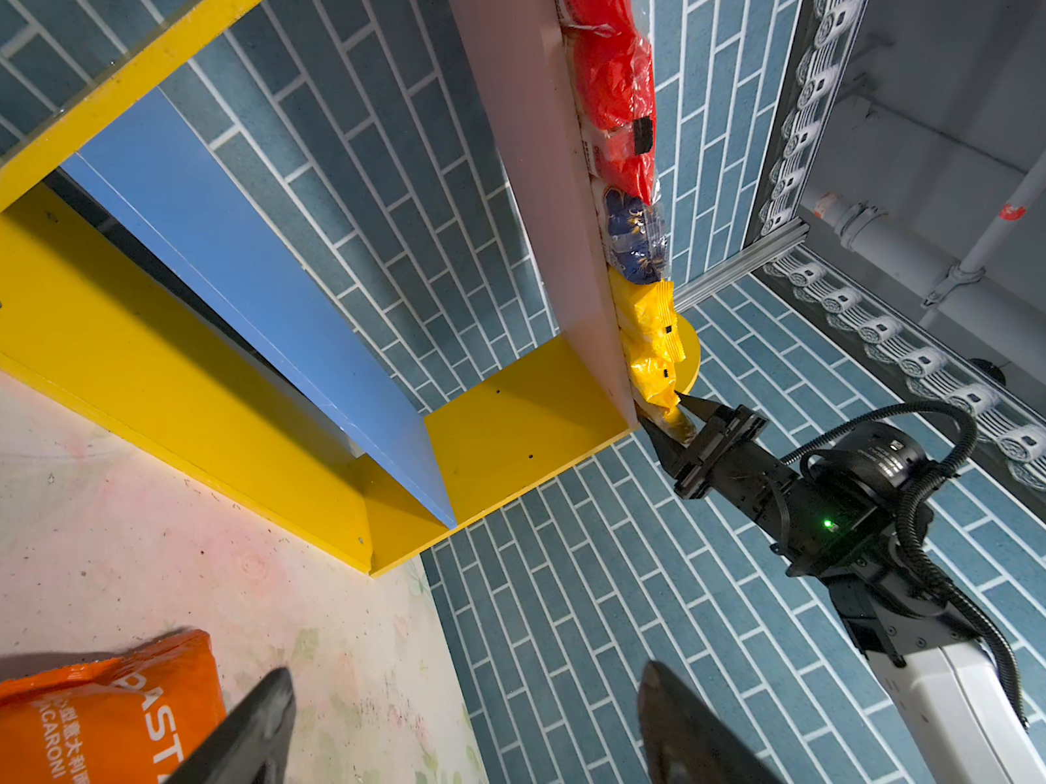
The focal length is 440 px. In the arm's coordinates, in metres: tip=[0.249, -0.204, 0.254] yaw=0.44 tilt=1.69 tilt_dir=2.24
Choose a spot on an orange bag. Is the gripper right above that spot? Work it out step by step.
Orange bag: at (23, 713)
Going straight down, the gripper lands: below the image
Offset right in the image ≈ -0.020 m
Offset up in the image ≈ 0.087 m
Image right, in the arm's axes = (cos(yaw), sin(yaw)) = (cos(0.44), sin(0.44)) = (0.905, 0.426)
Image up, in the arm's axes = (-sin(yaw), cos(yaw)) = (-0.426, 0.905)
Move = offset right × image right + offset up × image up = -0.020 × (0.905, 0.426) + 0.087 × (-0.426, 0.905) = (-0.055, 0.070) m
New position = tip + move = (0.249, -0.204) + (-0.055, 0.070) = (0.194, -0.134) m
Distance to move = √((-0.055)² + 0.070²) = 0.089 m
Lined up (within 0.02 m)? 0.089 ≥ 0.02, so no
